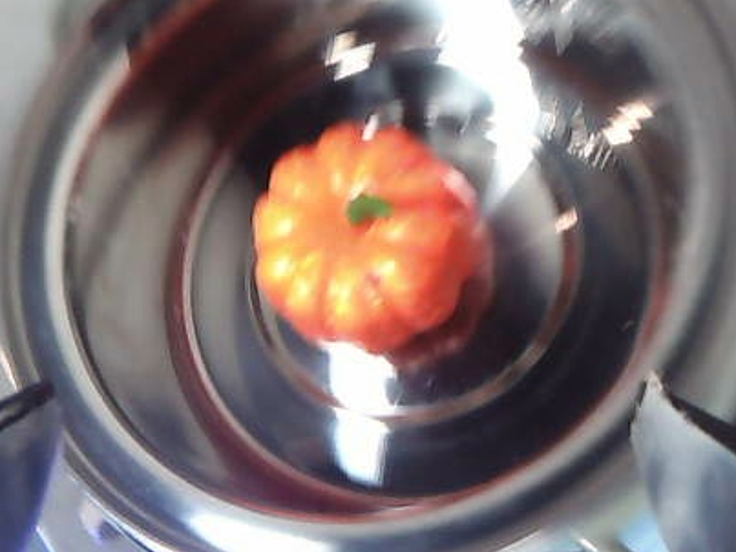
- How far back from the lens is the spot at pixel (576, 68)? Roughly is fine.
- 12 in.
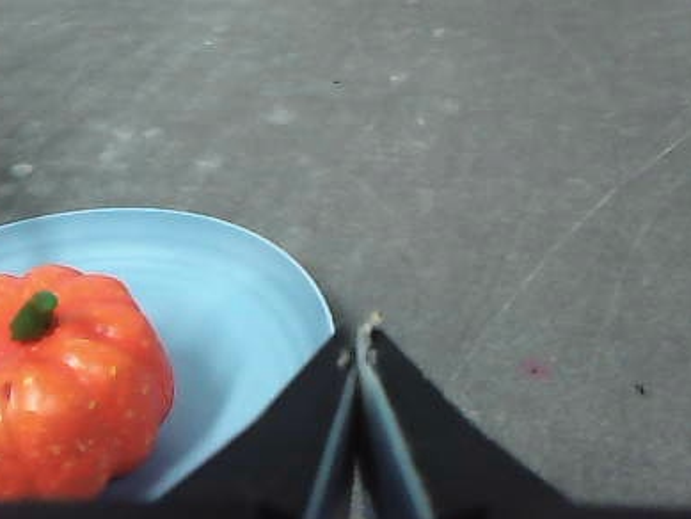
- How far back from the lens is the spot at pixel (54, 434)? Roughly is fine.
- 9 in.
